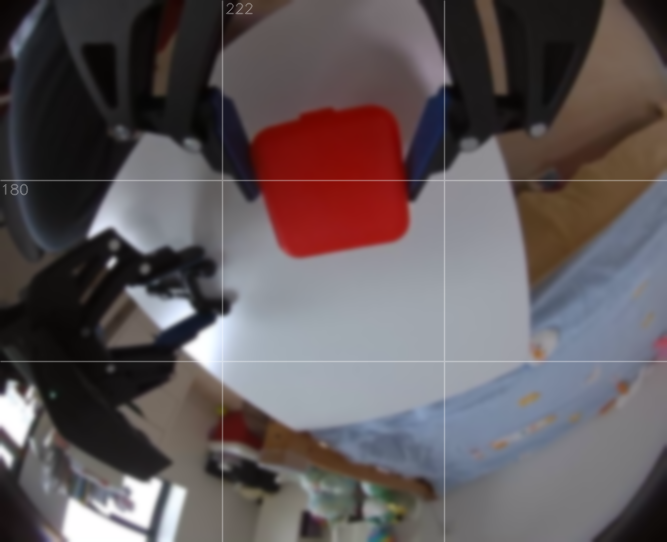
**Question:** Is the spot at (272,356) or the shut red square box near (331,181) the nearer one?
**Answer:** The shut red square box near (331,181).

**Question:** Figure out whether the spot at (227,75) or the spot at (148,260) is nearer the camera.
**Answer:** The spot at (227,75).

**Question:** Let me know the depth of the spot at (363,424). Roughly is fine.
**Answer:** 14 inches.

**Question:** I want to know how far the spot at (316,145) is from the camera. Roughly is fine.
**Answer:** 4 inches.

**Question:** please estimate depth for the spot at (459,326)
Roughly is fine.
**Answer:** 8 inches.

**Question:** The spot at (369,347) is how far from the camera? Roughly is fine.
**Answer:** 8 inches.

